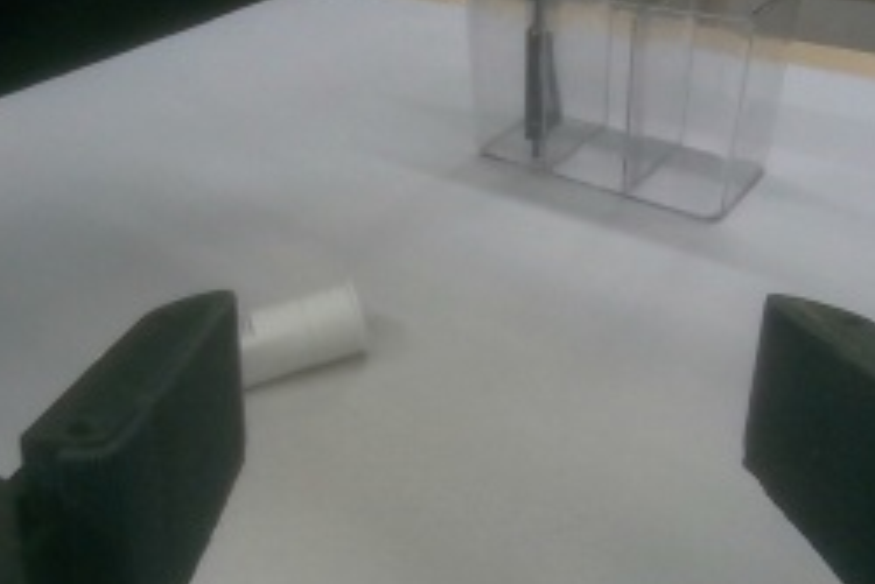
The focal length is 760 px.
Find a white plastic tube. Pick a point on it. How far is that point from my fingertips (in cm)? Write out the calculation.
Where the fingertips would meet: at (486, 331), depth ~ 11.2 cm
White plastic tube: at (306, 330), depth ~ 25.3 cm
Ahead = object depth - fingertip depth = 25.3 - 11.2 = 14.1 cm
Right of the fingertips ~ -4.9 cm
Down from the fingertips ~ 0.8 cm
Distance = sqrt(ahead**2 + right**2 + down**2) = sqrt(14.1**2 + (-4.9)**2 + 0.8**2) = 14.9 cm
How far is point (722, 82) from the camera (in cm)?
28.5
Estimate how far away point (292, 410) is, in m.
0.252
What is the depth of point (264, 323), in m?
0.253
